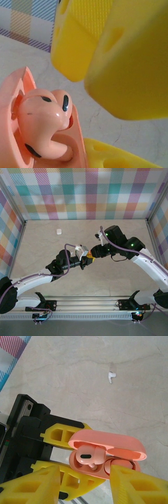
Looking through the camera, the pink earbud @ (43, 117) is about 6 cm away.
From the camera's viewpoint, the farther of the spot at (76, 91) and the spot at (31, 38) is the spot at (31, 38).
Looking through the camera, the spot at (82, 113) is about 48 cm away.
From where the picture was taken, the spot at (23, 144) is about 6 cm away.
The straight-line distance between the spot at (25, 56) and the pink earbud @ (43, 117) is 59 cm.
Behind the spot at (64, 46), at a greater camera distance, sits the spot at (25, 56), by 54 cm.
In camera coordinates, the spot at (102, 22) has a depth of 8 cm.
